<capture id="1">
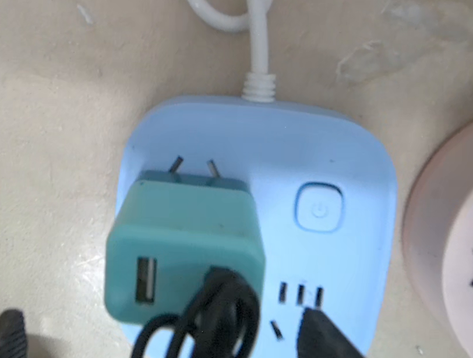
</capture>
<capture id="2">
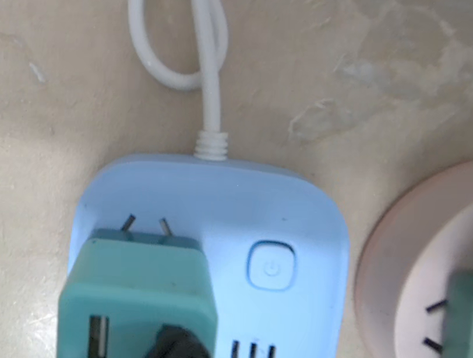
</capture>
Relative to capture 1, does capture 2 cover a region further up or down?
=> up
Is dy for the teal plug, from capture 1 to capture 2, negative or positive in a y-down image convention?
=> positive
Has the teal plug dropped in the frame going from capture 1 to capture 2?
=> yes
